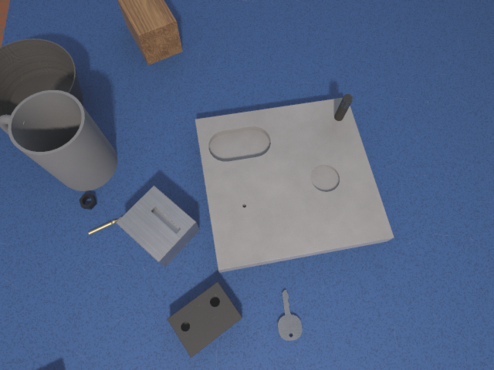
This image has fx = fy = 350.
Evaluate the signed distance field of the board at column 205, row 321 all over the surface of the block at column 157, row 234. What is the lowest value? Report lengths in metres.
0.049
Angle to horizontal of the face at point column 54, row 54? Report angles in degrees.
77
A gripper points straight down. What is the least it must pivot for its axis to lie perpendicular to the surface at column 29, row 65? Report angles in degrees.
76
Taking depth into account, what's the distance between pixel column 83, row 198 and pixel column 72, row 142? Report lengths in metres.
0.099
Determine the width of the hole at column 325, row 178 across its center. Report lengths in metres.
0.034
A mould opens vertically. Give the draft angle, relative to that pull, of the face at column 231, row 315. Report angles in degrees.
90
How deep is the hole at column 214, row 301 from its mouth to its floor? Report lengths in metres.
0.014
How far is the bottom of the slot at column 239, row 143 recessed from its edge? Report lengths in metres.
0.009
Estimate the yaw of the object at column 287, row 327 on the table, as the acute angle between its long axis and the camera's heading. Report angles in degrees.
9
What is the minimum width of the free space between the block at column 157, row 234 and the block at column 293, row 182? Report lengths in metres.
0.015
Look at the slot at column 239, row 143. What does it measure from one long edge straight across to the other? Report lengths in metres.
0.042
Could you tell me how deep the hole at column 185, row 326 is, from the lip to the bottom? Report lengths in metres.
0.010
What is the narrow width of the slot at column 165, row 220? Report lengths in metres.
0.007
